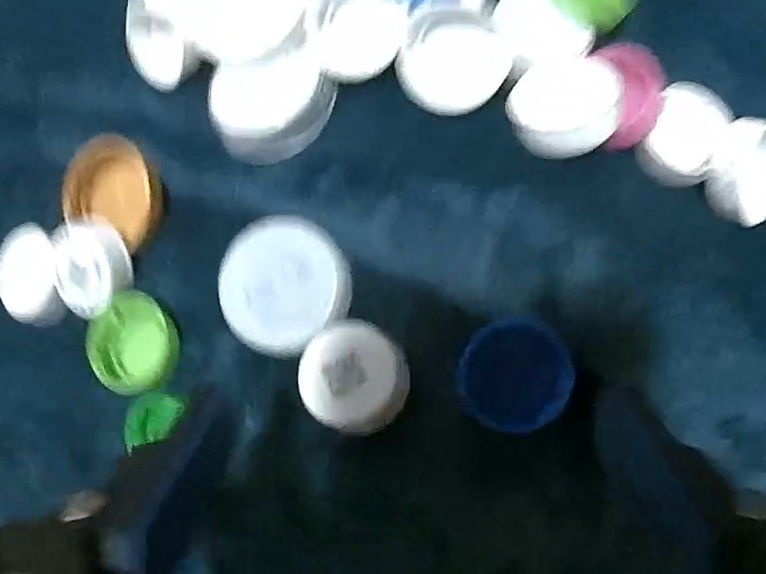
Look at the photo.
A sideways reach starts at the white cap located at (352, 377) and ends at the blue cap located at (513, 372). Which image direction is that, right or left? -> Right.
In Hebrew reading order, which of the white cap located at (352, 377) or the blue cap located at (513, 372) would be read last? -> The white cap.
